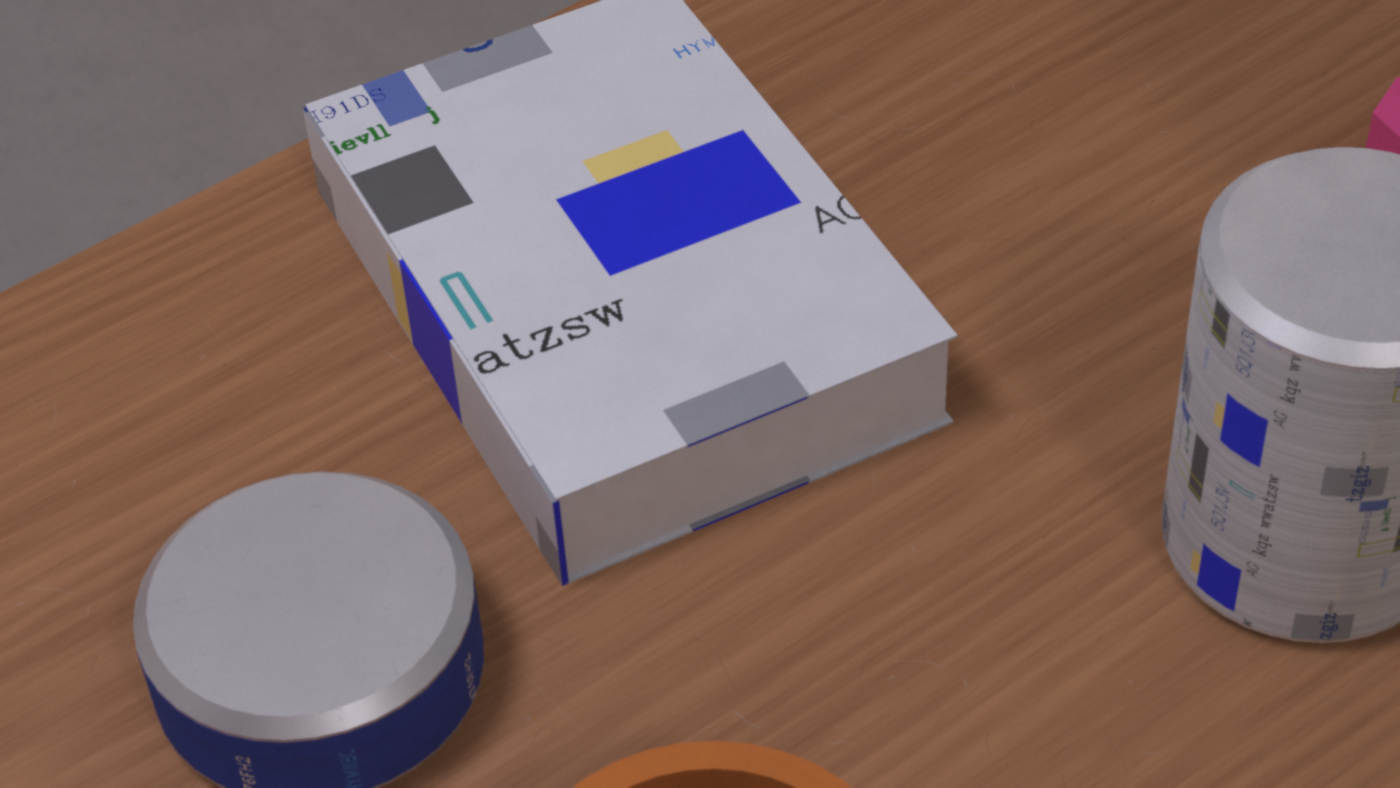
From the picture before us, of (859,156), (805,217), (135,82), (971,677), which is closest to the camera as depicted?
(971,677)

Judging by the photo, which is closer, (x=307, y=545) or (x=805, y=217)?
(x=307, y=545)

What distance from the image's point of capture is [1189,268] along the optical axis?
30.58 inches

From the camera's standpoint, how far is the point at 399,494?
2.239ft

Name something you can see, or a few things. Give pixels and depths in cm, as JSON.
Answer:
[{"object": "can", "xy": [310, 634], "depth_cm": 65.3}]

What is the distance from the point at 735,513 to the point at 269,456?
0.432 ft

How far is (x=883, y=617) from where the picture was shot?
2.276 ft

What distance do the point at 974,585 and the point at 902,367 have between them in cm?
6.2

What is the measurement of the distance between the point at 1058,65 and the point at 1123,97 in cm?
2.5

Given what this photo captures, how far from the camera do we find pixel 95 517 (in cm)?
72.7

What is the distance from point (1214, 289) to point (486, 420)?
0.203 meters

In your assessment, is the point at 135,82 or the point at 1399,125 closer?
the point at 1399,125

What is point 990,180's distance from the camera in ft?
2.642

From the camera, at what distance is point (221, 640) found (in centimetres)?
65.2

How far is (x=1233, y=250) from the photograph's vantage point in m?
0.625

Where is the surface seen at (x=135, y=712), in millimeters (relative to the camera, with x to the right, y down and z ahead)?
(-144, 82, 682)

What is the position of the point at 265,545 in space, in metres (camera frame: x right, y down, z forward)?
(-0.110, 0.038, 0.672)

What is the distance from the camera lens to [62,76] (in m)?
2.158
